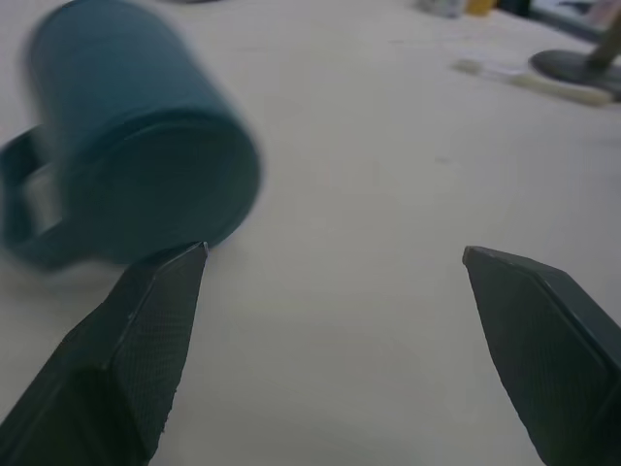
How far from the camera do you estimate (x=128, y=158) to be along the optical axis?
0.330ft

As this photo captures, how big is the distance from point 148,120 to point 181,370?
63 mm

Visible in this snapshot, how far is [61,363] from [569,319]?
81 mm

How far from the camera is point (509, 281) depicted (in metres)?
0.080

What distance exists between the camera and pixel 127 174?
0.103 m

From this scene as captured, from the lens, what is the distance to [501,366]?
82 millimetres

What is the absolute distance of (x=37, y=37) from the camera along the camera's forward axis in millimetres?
143

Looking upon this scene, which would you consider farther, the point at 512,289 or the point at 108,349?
the point at 512,289

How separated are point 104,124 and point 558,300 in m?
0.108

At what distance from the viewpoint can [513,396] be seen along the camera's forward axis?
0.077 m

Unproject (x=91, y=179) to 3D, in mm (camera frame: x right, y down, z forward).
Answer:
(-57, -15, 100)

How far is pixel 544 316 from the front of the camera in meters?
0.068

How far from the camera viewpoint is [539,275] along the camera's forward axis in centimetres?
7.3

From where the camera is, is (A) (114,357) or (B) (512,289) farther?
(B) (512,289)

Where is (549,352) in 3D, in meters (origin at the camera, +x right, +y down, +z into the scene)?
(0.042, 0.021, 0.067)

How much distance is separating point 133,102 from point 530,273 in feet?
0.337

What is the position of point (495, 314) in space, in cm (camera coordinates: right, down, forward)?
(4.2, 1.8, 8.6)

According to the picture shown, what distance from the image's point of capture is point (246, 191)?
126mm

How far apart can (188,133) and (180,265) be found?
0.135ft
